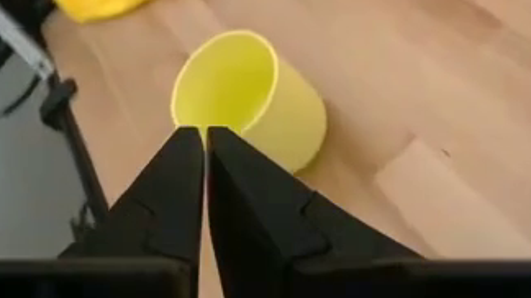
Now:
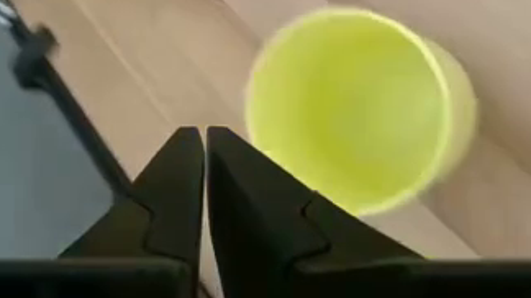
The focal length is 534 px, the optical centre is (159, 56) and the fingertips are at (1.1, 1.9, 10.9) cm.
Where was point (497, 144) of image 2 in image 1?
[336, 151]
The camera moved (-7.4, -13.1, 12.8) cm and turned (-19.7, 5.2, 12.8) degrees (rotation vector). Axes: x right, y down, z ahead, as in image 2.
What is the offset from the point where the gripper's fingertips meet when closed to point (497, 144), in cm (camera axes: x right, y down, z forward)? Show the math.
Match in image 1: (336, 151)
Lens distortion: small
Without the rotation = (336, 151) rotated by (19.7, -5.2, -12.8) degrees = (281, -69)
Parallax in x = 281 - 497 = -216 px
Pixels from centre = 281 - 159 = 122 px
Depth = (focal length × move right - pixels from centre × move ahead) / parallax = (534 × (-7.4) - 122 × 12.8) / (-216) = (-3951.6 - 1561.6) / (-216) = -5513.2 / (-216) = 25.5 cm
Right of the camera ≈ 16.4 cm
Down from the camera ≈ 4.3 cm
From the fingertips = (right, down, depth) - fingertips = (16.4, 4.3, 25.5) - (1.1, 1.9, 10.9) = (15.3, 2.4, 14.6) cm
Between the fingers? no
